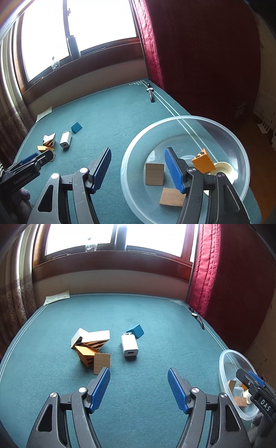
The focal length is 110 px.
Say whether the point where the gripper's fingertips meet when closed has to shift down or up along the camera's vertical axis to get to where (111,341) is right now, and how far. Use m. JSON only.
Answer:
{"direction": "up", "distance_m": 0.034}

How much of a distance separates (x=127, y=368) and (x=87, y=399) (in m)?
0.13

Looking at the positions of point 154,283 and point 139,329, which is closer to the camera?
point 139,329

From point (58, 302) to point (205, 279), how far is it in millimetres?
705

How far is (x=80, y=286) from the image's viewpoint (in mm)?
473

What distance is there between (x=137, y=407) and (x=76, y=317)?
0.30m

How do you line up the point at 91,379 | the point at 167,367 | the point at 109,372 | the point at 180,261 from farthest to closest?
the point at 180,261 > the point at 167,367 > the point at 91,379 > the point at 109,372

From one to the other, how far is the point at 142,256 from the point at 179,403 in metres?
0.62

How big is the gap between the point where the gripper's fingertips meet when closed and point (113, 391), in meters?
0.07

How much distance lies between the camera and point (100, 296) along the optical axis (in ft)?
1.42

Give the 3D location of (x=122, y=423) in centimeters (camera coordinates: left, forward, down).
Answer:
(2.2, 11.9, 12.0)

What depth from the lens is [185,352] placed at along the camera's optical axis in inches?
9.77

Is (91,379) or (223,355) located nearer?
(91,379)

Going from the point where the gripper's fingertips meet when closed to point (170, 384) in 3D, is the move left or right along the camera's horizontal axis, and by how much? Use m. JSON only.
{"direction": "right", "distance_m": 0.035}

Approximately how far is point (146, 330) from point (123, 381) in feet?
0.53

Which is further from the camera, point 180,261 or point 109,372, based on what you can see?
point 180,261

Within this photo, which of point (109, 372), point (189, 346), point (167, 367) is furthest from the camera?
point (189, 346)

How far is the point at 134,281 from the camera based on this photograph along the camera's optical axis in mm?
520

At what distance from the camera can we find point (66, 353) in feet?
0.63

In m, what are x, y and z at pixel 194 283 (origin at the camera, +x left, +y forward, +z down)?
(-0.307, 0.461, -0.311)

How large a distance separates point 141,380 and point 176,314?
327 mm

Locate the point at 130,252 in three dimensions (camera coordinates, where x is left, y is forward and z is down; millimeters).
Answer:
(42, 411, -460)

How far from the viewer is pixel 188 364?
0.722ft

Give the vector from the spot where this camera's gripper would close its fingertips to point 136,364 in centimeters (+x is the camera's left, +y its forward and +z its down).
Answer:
(0.3, 7.5, 1.1)

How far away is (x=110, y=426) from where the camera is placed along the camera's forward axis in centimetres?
11.2

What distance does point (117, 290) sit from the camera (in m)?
0.53

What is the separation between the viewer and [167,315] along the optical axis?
0.38m
